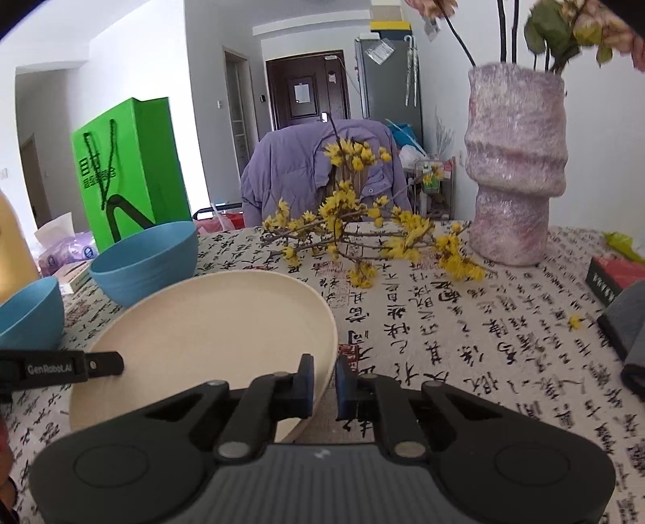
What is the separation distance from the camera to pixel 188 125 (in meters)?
2.236

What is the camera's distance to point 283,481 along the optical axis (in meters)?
0.047

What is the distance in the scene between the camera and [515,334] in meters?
0.219

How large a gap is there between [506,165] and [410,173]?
1.674m

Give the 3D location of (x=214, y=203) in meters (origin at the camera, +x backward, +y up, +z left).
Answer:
(-2.729, 0.861, 1.071)

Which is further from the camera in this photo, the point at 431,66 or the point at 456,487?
the point at 431,66

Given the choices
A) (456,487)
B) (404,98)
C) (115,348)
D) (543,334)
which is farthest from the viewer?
(404,98)

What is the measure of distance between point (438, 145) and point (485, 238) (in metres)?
2.023

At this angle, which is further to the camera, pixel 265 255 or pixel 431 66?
pixel 431 66

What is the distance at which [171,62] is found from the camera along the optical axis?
6.182 feet

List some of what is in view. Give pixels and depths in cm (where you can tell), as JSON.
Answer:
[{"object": "dark box", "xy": [617, 278]}, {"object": "pink vase", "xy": [516, 165], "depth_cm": 25.9}]

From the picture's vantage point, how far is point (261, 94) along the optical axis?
12.321 ft

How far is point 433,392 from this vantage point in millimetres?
80

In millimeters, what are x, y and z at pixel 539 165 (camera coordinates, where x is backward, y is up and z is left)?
(-245, 139, -238)

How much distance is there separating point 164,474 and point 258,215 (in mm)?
1098

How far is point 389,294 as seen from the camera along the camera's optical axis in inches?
11.68

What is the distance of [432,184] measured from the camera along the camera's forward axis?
1.681 meters

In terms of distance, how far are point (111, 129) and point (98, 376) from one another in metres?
0.383
